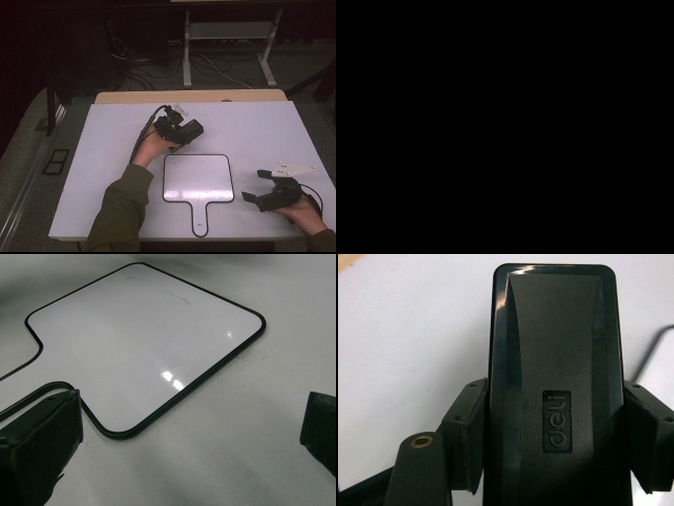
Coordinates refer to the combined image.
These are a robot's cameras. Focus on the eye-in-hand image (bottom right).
The black whiteboard eraser at <556, 386> lies at roughly 3 inches from the camera.
Point <489, 292> lies at roughly 8 inches from the camera.
Point <474, 440> lies at roughly 3 inches from the camera.
Point <548, 499> lies at roughly 3 inches from the camera.
